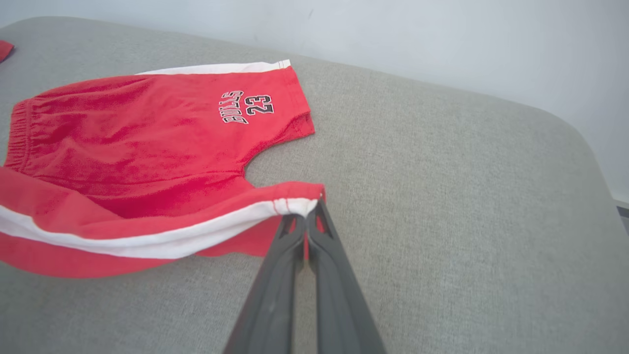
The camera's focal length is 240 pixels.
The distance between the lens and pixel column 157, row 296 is 196 millimeters.
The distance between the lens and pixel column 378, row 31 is 456 millimeters.
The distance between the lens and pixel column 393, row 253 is 222 millimeters.
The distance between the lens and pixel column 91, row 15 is 557 millimeters.
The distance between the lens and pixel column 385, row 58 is 493 millimeters.
